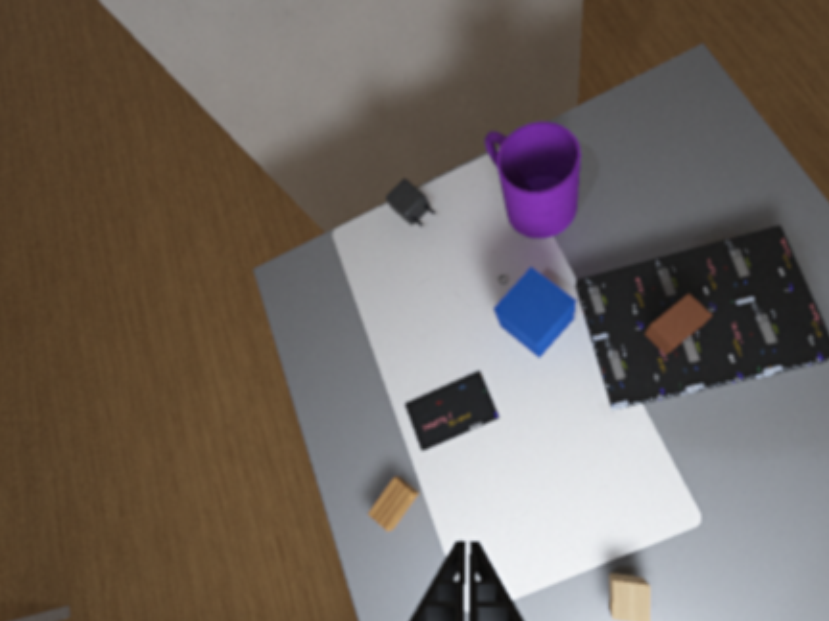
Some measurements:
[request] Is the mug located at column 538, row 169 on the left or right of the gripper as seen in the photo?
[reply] right
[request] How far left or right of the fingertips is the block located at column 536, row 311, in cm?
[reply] 6.1 to the right
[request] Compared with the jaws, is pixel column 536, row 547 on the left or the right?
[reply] right
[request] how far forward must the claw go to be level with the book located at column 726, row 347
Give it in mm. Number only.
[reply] 236
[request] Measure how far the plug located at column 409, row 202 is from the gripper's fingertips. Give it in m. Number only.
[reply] 0.407
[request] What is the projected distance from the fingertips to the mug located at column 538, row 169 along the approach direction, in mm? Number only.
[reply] 336
